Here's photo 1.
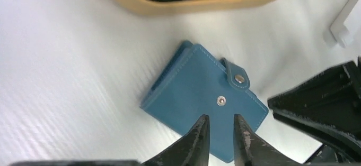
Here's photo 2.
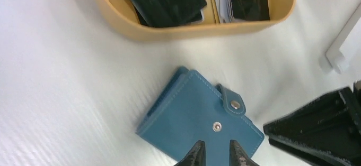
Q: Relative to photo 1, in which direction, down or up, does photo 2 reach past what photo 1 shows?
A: up
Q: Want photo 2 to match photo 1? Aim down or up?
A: down
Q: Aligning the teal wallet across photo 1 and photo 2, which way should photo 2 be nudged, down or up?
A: up
